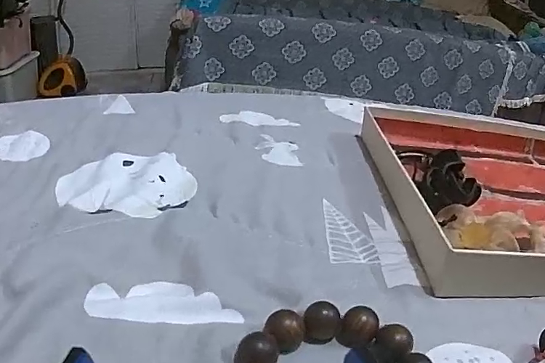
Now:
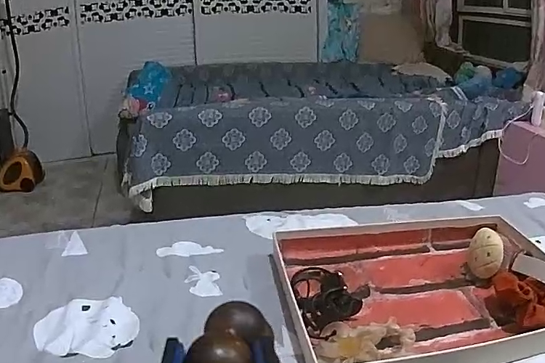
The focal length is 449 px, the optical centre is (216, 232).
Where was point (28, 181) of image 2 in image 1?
[70, 88]
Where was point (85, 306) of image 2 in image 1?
[127, 161]
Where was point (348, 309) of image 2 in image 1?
[471, 190]
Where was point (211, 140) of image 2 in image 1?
[269, 50]
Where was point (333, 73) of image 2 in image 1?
[395, 12]
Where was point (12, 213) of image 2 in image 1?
hidden
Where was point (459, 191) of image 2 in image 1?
hidden
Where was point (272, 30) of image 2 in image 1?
out of view
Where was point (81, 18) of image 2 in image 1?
out of view
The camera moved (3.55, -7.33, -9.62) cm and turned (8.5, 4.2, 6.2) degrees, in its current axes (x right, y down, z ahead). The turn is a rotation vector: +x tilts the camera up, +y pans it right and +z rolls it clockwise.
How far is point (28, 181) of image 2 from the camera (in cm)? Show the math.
In image 1: (70, 88)
Lens distortion: too large to triangulate
Estimated depth ≈ 297.8 cm
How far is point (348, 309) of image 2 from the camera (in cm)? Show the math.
In image 1: (471, 190)
Lens distortion: too large to triangulate
Estimated depth ≈ 38.6 cm
